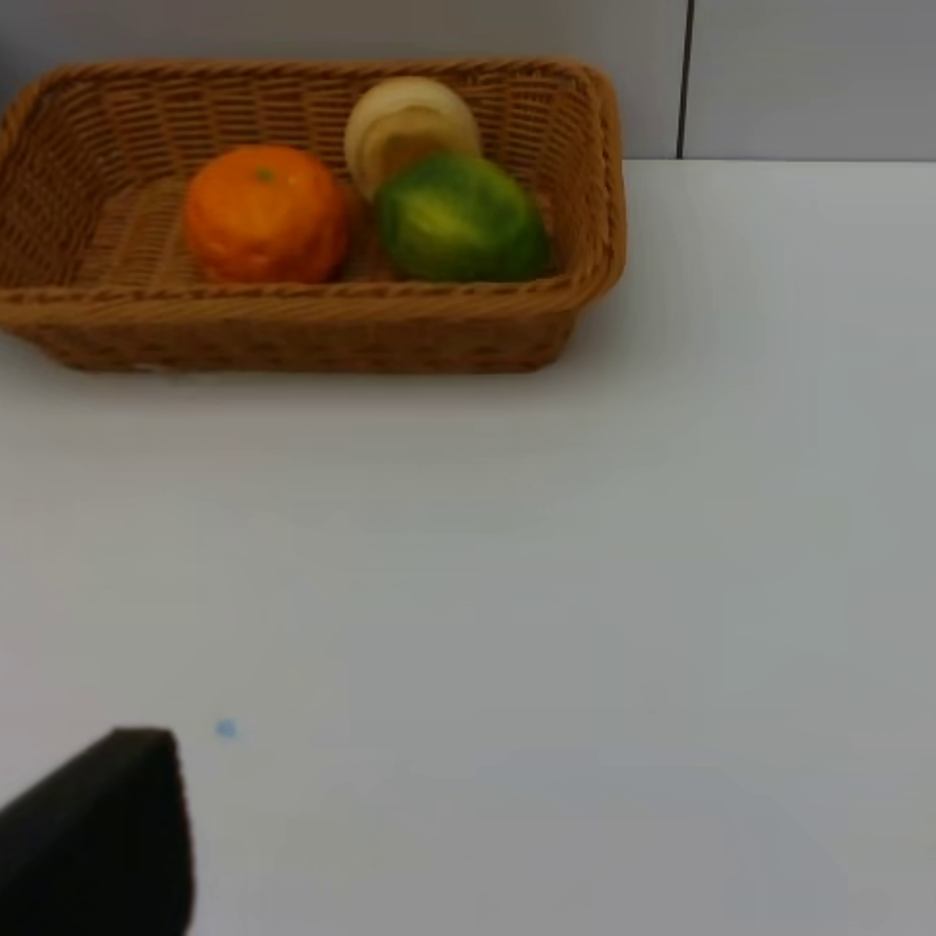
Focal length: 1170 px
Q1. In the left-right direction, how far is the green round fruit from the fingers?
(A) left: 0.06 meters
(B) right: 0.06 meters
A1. A

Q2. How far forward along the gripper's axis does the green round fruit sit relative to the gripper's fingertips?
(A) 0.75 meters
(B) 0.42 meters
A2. B

